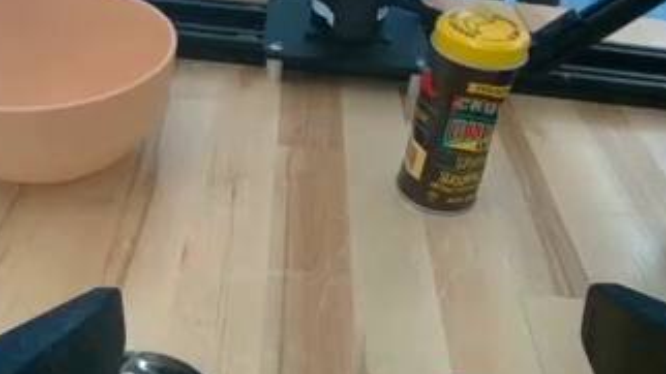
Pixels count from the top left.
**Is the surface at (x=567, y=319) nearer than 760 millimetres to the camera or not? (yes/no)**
yes

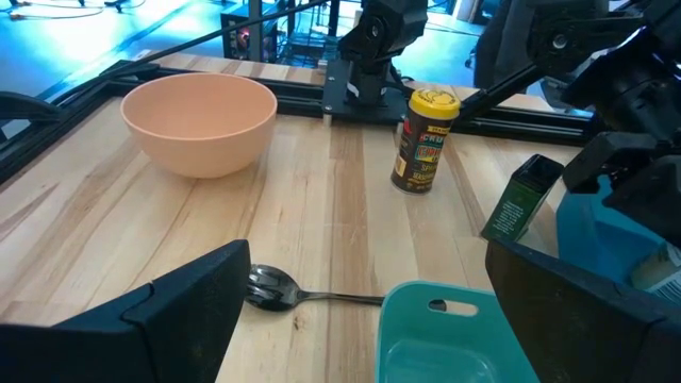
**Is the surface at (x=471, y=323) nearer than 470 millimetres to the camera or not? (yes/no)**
yes

